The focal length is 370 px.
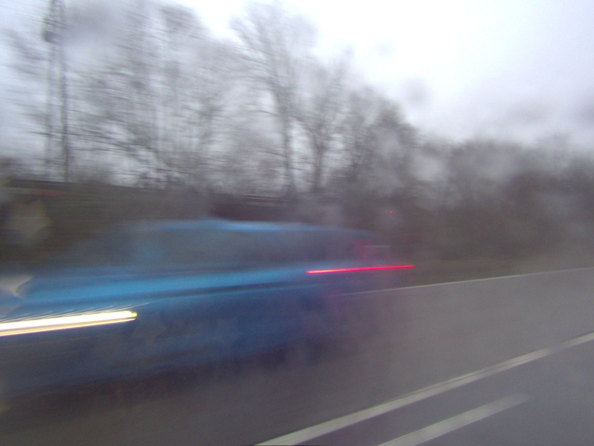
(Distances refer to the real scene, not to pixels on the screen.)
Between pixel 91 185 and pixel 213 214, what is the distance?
4.20 m

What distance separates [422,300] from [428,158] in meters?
38.3

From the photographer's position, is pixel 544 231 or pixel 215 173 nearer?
pixel 215 173

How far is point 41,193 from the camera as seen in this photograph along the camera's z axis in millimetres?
10624

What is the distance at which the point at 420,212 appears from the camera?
66.6 feet

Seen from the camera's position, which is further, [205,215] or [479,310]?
[205,215]

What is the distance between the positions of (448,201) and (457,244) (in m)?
5.15

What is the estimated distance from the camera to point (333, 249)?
432 centimetres

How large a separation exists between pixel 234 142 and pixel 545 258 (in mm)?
15638

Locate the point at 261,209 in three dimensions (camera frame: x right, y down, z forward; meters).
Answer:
(-1.43, -0.52, 14.47)

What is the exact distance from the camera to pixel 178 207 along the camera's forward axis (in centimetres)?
1177

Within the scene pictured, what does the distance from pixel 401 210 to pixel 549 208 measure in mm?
13066

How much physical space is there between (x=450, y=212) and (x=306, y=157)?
8874 millimetres

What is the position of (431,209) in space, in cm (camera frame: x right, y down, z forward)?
(765, -76, 2106)

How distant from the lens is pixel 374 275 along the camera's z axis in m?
4.46

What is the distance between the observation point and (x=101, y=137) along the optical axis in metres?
20.5

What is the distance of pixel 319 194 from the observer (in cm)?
1809

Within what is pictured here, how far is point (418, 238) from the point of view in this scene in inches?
695

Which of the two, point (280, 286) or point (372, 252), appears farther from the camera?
point (372, 252)

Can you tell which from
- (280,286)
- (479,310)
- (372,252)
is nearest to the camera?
(280,286)

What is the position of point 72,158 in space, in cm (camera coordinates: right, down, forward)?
(-777, -215, 1241)

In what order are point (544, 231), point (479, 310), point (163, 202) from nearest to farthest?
point (479, 310), point (163, 202), point (544, 231)

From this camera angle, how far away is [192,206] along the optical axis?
544 inches
